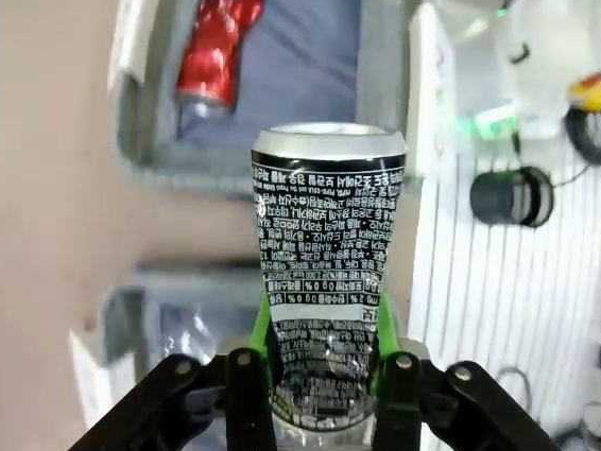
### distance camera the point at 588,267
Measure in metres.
Roughly 0.554 metres.

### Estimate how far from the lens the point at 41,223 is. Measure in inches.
The point at 41,223 sits about 12.8 inches away.

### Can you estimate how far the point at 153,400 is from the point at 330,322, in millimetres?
Straight line: 59 millimetres.

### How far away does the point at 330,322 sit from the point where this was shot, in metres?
0.119 metres.

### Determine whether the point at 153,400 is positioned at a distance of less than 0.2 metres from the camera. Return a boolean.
true

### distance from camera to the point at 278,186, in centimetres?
It's 10.5 centimetres away.

